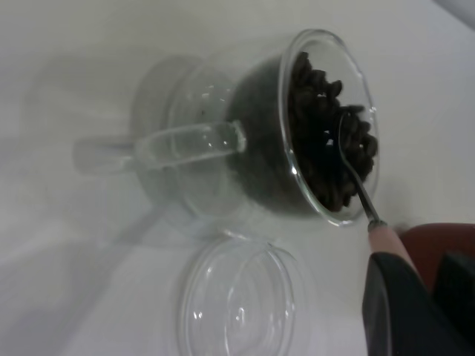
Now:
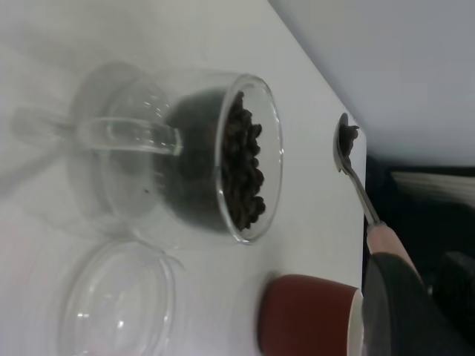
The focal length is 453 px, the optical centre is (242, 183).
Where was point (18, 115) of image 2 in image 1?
[78, 148]
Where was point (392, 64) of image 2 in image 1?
out of view
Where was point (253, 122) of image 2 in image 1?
[330, 81]
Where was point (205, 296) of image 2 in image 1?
[326, 271]
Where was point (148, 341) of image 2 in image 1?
[274, 333]
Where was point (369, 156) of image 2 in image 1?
out of view
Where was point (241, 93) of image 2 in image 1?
[304, 54]
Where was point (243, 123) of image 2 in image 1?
[315, 87]
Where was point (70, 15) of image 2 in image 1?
[104, 25]
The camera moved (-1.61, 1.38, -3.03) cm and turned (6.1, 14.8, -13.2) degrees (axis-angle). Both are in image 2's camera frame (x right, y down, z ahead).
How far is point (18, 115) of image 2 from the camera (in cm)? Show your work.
In image 1: (78, 148)
Lens distortion: small
Without the rotation = (78, 148) rotated by (-6.1, -14.8, 13.2) degrees = (-60, 139)
Parallax in x = -60 - 18 = -78 px
Pixels from centre = -60 - 242 = -302 px
Depth = (focal length · move right - pixels from centre · move ahead) / parallax = (453 · (-1.61) - (-302) · (-3.03)) / (-78) = (-729.33 - 915.06) / (-78) = -1644.39 / (-78) = 21.1 cm
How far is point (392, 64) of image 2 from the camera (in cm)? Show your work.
In image 1: out of view, so can't triangulate
Estimated depth ≈ 68.5 cm
